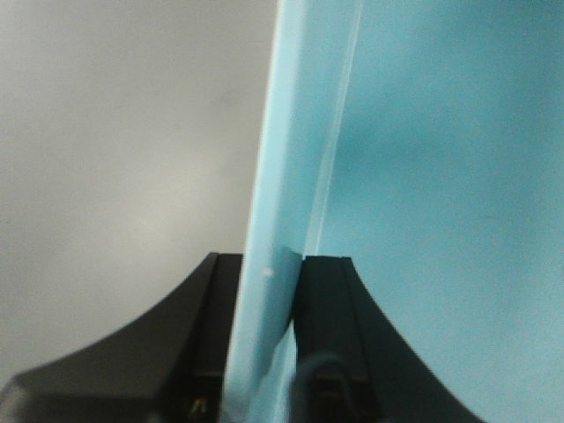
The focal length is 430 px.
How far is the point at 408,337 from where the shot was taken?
21.9cm

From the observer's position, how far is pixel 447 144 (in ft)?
0.683

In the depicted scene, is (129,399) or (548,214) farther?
(548,214)

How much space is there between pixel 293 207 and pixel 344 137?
8.1cm

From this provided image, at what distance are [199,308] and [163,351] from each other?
0.65 inches

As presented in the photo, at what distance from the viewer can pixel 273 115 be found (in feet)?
0.792

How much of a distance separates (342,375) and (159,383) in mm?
30

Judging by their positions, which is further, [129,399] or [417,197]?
[417,197]

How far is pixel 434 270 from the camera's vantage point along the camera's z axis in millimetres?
215

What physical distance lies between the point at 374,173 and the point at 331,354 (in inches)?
6.12

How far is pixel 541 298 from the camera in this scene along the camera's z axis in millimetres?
201

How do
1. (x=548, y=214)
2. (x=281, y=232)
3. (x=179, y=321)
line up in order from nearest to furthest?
(x=179, y=321) < (x=281, y=232) < (x=548, y=214)

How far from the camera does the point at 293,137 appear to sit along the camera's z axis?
157mm

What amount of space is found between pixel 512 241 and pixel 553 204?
0.078ft

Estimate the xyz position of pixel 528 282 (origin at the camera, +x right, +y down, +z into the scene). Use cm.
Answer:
(11.9, 4.2, 20.2)

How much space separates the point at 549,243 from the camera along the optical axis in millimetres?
196

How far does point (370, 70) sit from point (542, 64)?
0.073m

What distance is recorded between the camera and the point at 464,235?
0.688 ft

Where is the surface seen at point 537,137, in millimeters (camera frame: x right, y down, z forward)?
(116, -24, 191)

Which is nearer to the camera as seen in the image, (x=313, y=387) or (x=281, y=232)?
(x=313, y=387)

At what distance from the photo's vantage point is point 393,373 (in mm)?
73

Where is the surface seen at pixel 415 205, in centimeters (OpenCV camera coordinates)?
(7.1, 0.7, 21.6)

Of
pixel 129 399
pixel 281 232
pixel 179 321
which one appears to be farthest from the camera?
pixel 281 232
